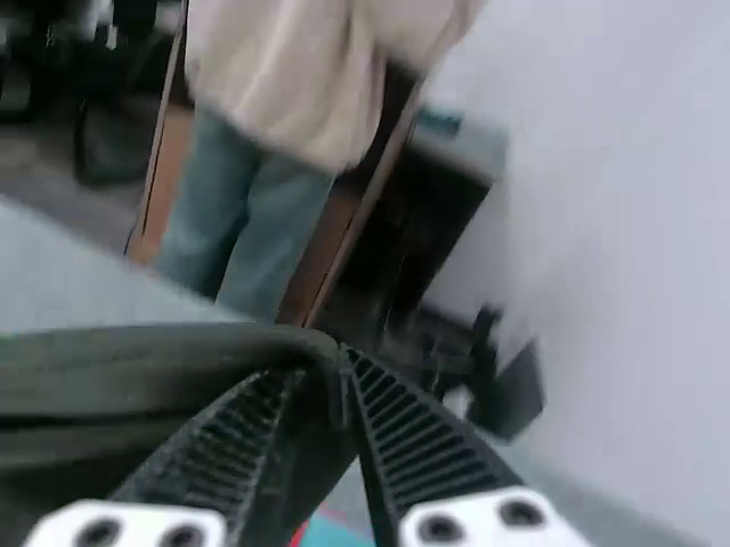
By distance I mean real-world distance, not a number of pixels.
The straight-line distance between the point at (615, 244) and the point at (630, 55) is 540 millimetres.
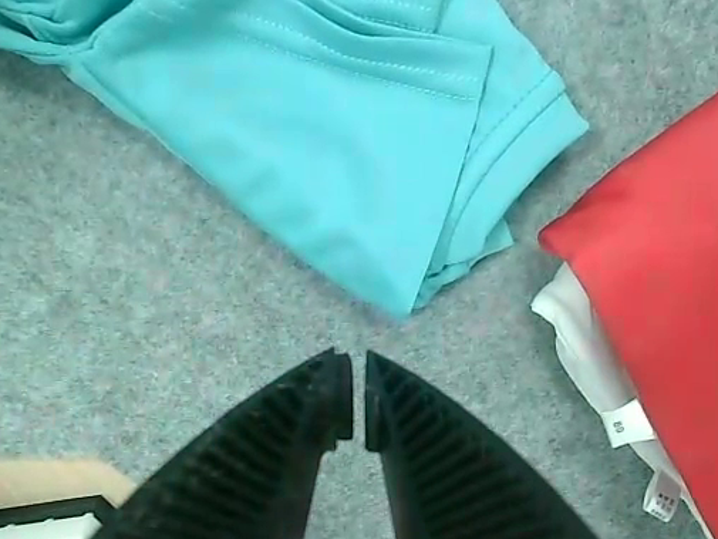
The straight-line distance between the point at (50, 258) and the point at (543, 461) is 212 millimetres.
